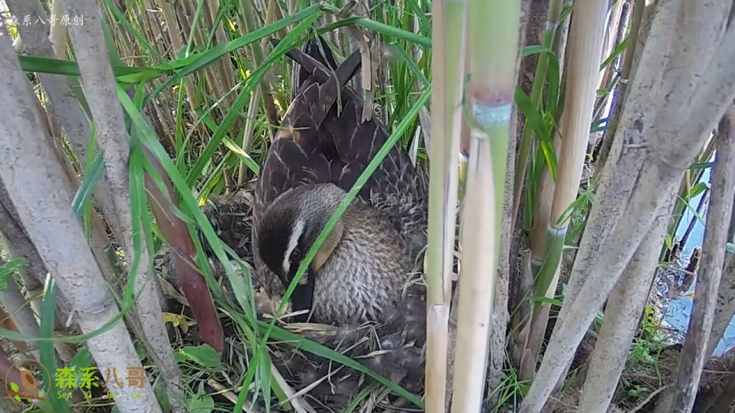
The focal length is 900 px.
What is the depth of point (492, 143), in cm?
49.2
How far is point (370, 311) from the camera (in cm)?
91.3
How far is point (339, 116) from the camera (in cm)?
100.3
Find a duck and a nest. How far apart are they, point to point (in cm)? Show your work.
Duck: at (356, 242), depth ≈ 95.8 cm
Nest: at (346, 339), depth ≈ 85.4 cm
Gap across the image ≈ 9.0 cm
Depth gap = 95.8 - 85.4 = 10.4 cm
Distance = √(gap across the image² + depth gap²) = √(9.0² + 10.4²) = 13.8 cm
